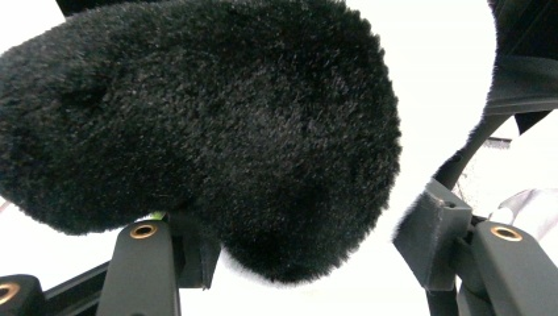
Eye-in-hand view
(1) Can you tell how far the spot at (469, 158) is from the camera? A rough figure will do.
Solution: Estimated at 43 cm.
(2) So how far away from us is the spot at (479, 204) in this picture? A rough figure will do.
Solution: I'd estimate 103 cm.
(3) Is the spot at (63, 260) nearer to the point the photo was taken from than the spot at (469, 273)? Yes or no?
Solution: No.
